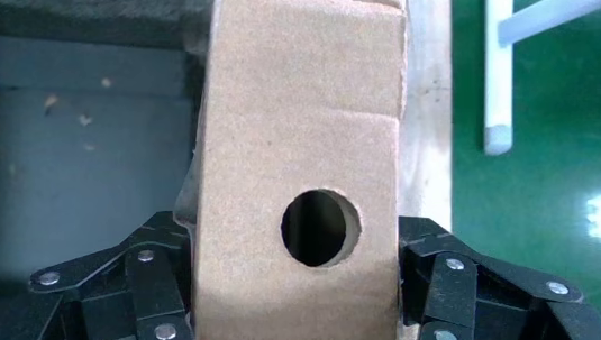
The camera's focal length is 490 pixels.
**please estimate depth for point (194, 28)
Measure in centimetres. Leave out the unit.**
34.6

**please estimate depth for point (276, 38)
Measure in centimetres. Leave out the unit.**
12.2

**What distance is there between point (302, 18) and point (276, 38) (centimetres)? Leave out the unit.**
0.9

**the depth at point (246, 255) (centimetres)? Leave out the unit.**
11.6

